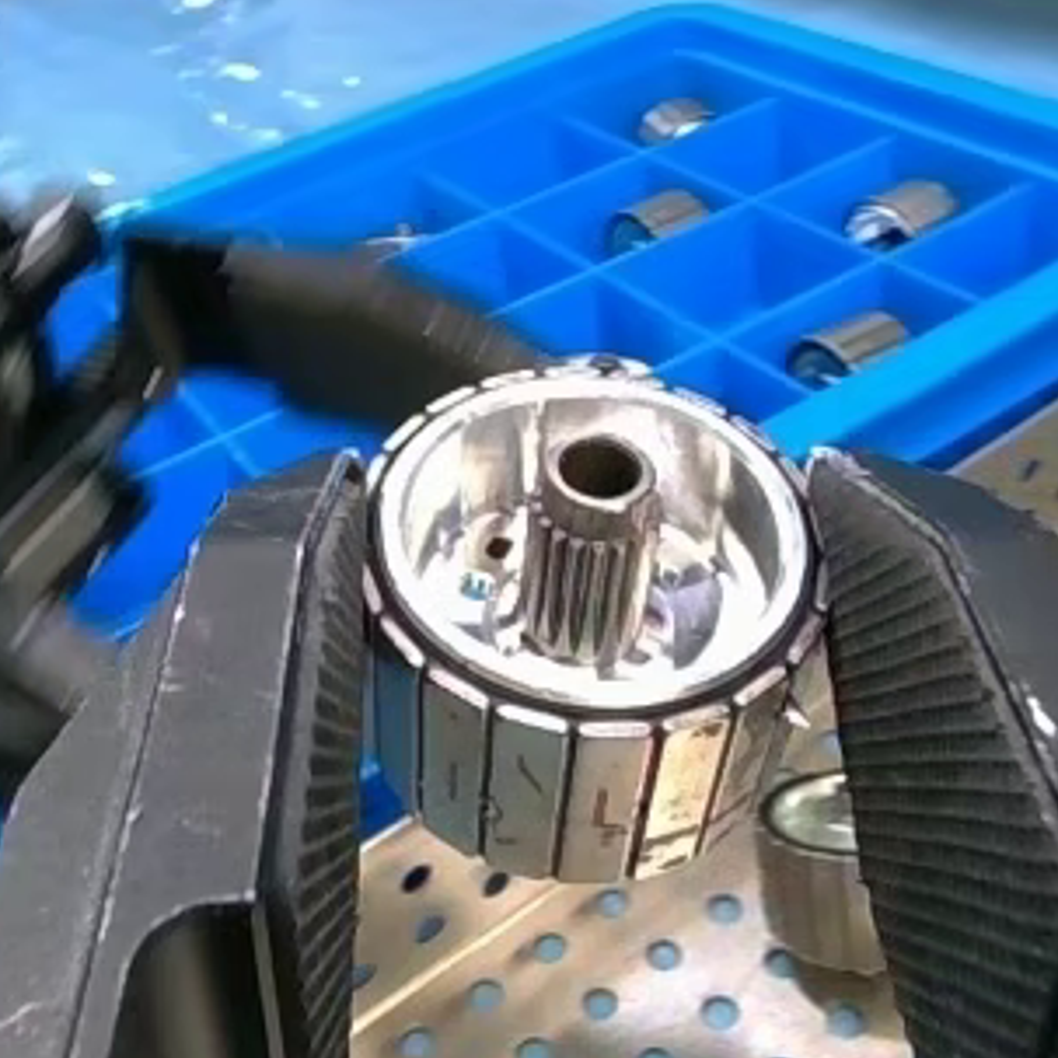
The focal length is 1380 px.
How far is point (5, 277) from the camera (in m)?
0.18
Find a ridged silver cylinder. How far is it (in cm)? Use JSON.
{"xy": [595, 515], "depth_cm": 9.1}
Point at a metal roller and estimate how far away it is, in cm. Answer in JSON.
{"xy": [595, 595], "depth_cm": 9.3}
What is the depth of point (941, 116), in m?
0.41
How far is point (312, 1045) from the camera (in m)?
0.06
